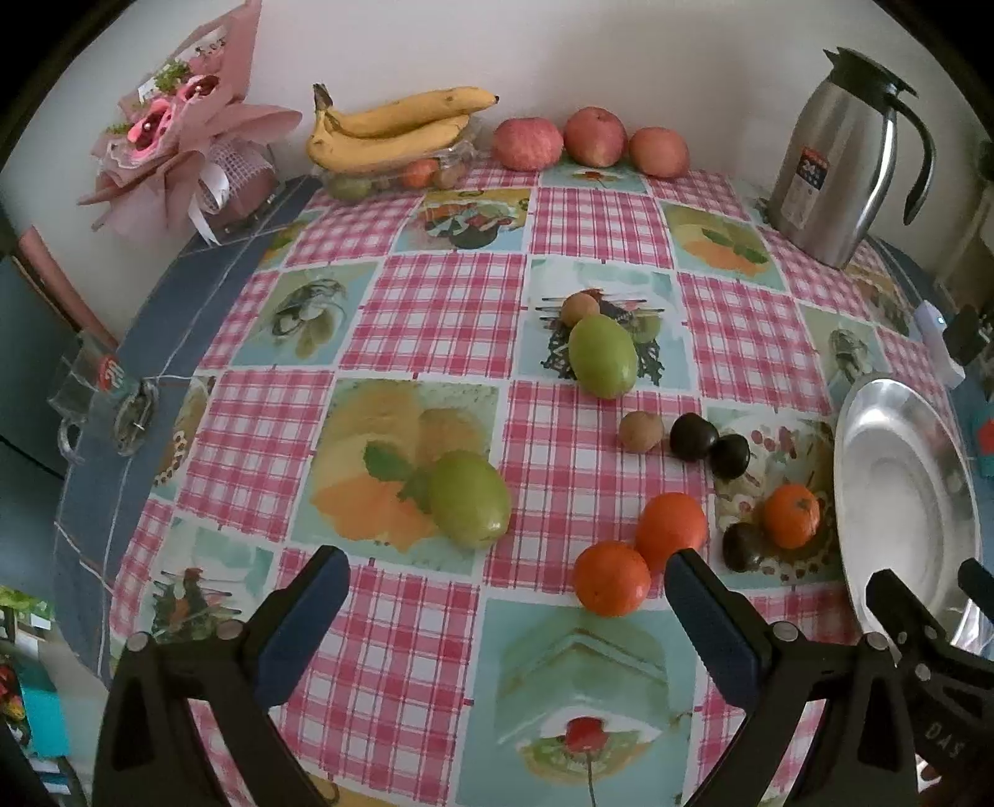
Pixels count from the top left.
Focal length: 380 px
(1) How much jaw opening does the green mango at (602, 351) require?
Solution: My estimate is 3.7 cm.
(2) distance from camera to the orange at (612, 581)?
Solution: Close to 15.3 cm.
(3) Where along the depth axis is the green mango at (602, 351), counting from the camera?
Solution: About 20.0 cm from the camera.
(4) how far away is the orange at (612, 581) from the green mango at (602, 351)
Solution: Just about 12.0 cm.
